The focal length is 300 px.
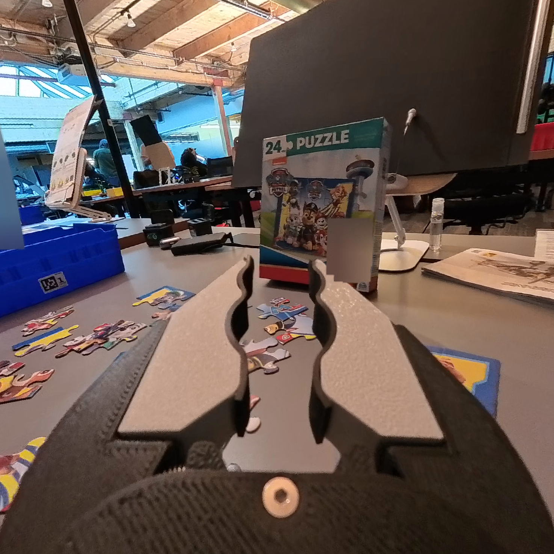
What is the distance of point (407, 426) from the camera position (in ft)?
0.207

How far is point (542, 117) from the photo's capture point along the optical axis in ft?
5.583

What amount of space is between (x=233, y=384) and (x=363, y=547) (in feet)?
0.133

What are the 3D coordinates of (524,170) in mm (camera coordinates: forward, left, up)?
(1481, -1209, 512)

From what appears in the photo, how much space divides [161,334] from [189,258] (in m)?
0.650

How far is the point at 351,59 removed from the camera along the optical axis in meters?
0.463

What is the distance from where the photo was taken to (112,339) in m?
0.388

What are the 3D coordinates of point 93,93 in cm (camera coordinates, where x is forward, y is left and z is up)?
(154.6, 90.6, 89.7)

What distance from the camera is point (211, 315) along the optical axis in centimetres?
9.6

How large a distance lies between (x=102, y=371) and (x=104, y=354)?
0.122ft

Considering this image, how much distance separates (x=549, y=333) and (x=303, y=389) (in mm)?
241

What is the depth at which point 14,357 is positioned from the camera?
38.0cm

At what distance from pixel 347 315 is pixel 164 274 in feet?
1.893

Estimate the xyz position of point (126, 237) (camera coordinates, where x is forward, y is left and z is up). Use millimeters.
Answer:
(921, 450, 114)

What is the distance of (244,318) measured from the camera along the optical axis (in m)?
0.106

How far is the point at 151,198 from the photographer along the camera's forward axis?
310.2 centimetres

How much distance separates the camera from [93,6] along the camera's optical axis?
460.6cm

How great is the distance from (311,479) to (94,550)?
3.4cm
